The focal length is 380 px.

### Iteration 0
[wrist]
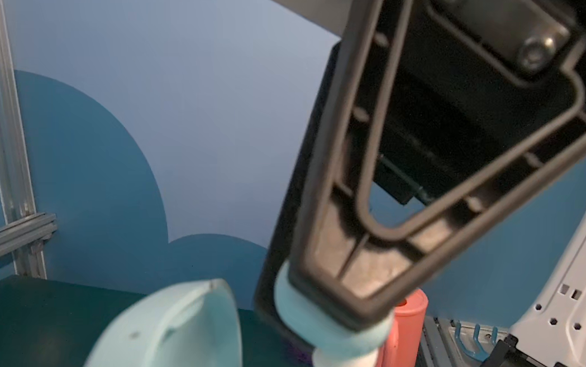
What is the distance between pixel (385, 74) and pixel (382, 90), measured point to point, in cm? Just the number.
0.3


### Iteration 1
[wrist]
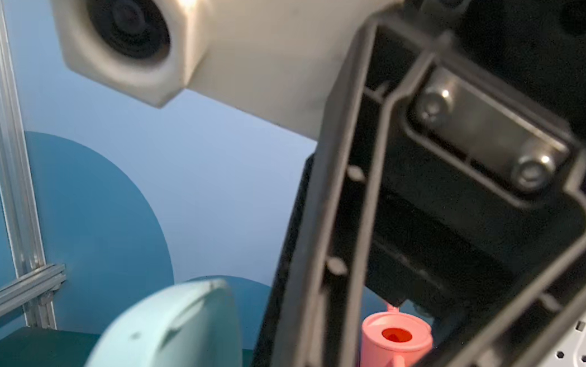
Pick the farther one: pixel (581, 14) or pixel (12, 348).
pixel (12, 348)

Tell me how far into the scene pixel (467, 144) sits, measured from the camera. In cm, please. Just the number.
7.8

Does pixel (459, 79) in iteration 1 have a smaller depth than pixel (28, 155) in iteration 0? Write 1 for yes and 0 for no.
1

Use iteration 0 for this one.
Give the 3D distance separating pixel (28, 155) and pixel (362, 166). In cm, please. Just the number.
75.5

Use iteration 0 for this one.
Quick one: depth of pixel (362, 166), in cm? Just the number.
7.0

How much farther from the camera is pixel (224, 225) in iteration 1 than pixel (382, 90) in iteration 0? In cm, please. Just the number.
58.3

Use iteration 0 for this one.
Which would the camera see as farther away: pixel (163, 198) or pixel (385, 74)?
pixel (163, 198)

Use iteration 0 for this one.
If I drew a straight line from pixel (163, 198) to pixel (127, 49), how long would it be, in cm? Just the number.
21.6

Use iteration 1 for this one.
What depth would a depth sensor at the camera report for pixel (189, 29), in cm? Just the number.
9.7

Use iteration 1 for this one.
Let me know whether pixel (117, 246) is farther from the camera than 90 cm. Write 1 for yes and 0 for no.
0

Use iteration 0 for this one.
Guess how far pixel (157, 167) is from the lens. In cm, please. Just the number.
66.1

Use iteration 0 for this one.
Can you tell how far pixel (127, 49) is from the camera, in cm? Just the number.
62.6

